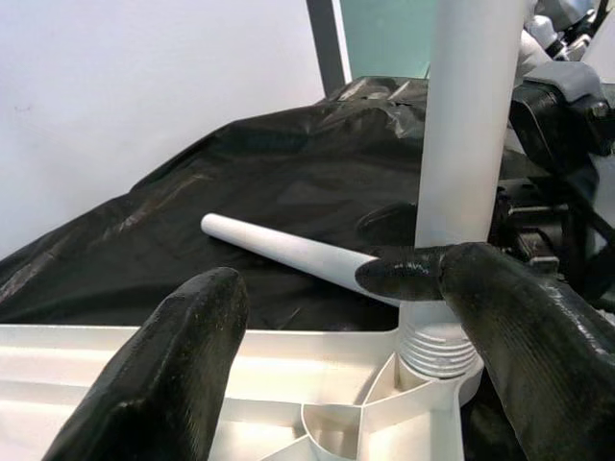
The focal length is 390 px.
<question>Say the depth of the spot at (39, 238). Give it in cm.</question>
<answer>About 44.0 cm.</answer>
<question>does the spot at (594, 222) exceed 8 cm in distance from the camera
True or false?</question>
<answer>True.</answer>
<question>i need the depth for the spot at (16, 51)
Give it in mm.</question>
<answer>About 452 mm.</answer>
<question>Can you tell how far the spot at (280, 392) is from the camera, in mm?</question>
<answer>About 246 mm.</answer>
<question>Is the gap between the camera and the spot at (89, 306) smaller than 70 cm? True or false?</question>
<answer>True.</answer>
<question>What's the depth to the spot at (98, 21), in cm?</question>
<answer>About 50.0 cm.</answer>
